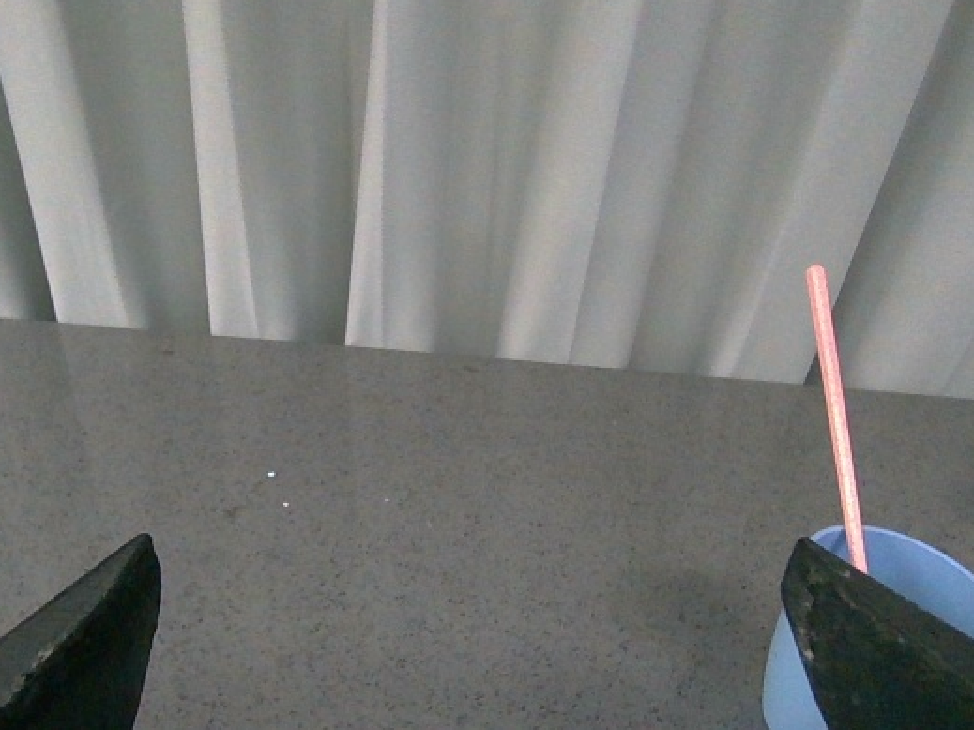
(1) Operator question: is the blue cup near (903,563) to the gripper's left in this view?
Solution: no
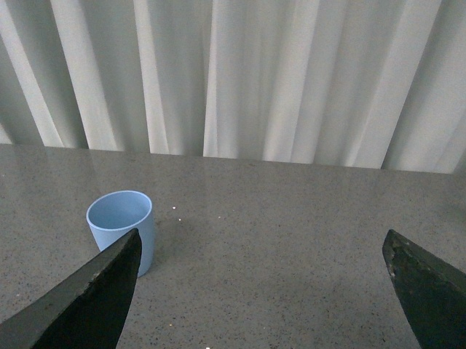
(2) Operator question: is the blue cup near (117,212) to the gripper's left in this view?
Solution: yes
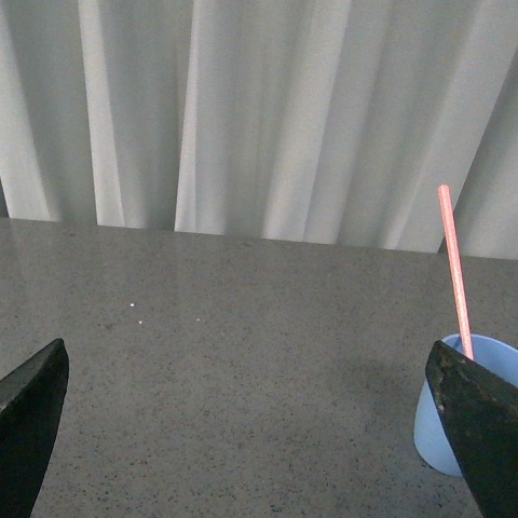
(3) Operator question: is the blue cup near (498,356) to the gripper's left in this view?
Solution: no
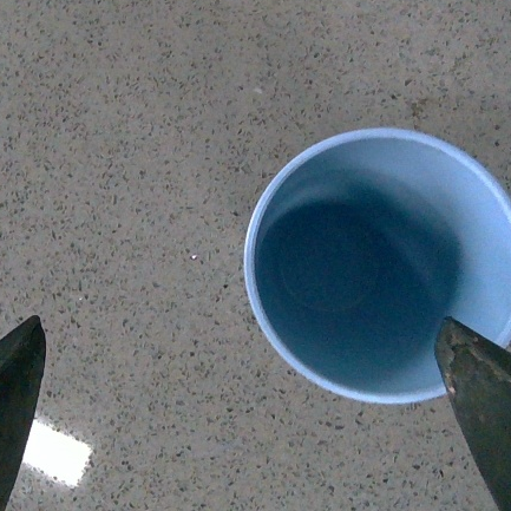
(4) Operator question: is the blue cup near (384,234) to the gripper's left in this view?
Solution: no
